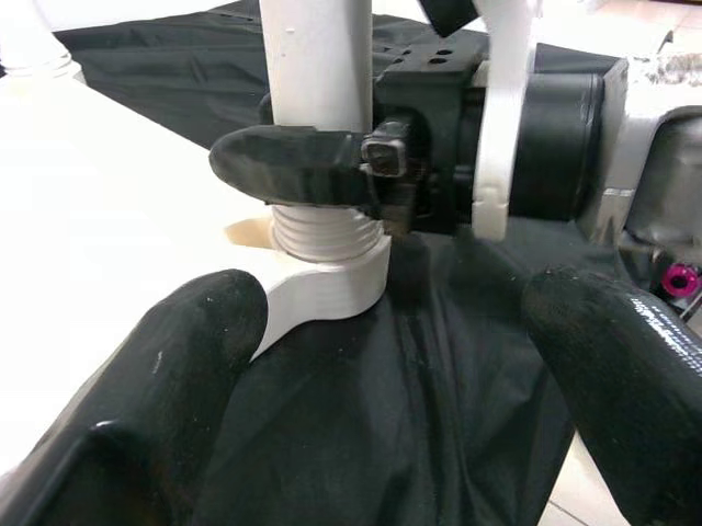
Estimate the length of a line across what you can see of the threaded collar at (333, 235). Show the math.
Physical size ≈ 5.2 cm
Edges: (270, 232), (385, 238)
Size in the image = √((385 - 270)² + (238 - 232)²) = 115 px
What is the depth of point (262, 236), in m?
0.211
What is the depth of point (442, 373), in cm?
18.9
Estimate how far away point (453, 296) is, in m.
0.221
